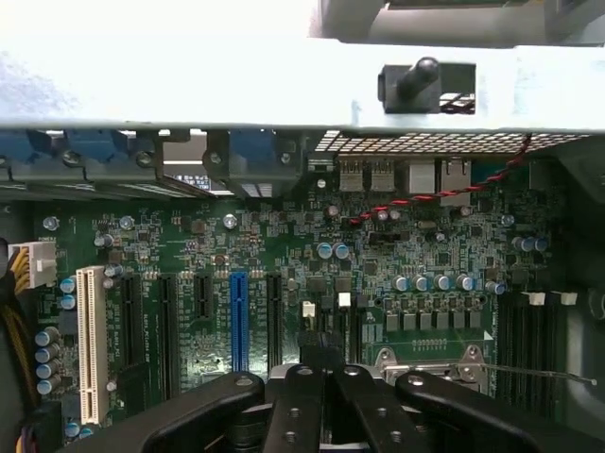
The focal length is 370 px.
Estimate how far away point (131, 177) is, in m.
0.109
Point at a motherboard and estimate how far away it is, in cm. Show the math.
Pixel: (209, 287)
Edge pixels: (40, 323), (550, 272)
Size in the image = √((550 − 40)² + (323 − 272)²) = 513 px
True size ≈ 31.1 cm
Depth = focal length × true size / size in the image = 370 × 31.1 / 513 = 22.4 cm
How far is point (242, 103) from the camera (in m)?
0.068
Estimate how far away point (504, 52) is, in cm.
7.3
